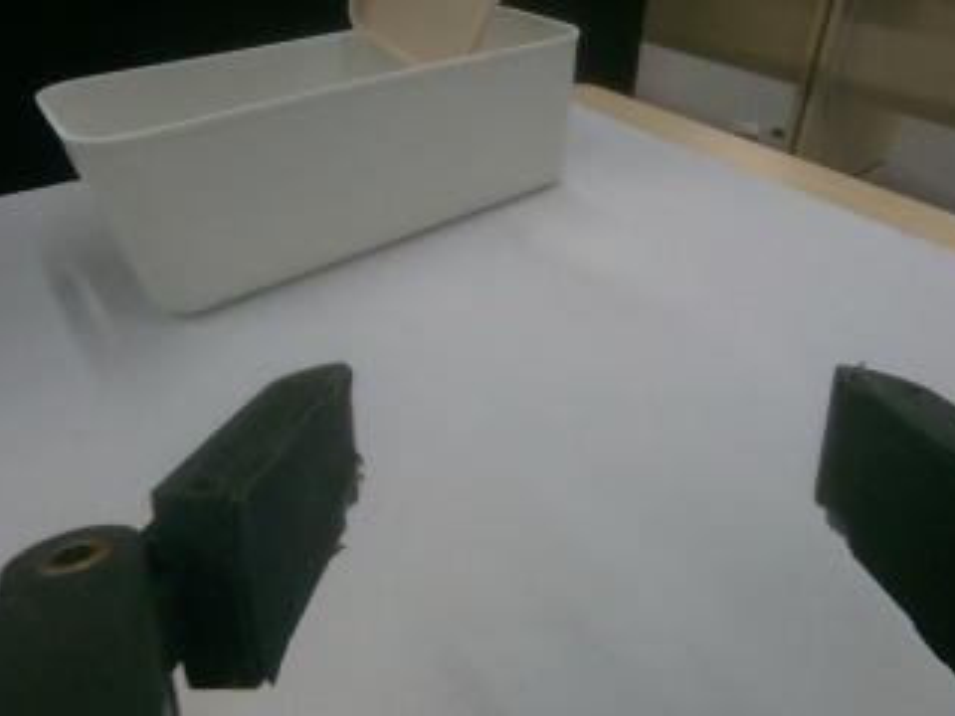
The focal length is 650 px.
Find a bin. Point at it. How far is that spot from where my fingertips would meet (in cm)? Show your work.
Where the fingertips would meet: at (581, 396), depth ≈ 11.2 cm
Bin: at (317, 165), depth ≈ 31.3 cm
Ahead = object depth - fingertip depth = 31.3 - 11.2 = 20.1 cm
Right of the fingertips ≈ -11.1 cm
Down from the fingertips ≈ -10.0 cm
Total distance = sqrt(ahead^2 + right^2 + down^2) = sqrt(20.1^2 + (-11.1)^2 + (-10.0)^2) = 25.0 cm
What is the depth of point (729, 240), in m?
0.372
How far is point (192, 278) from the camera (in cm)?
30.4
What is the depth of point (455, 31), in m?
0.393
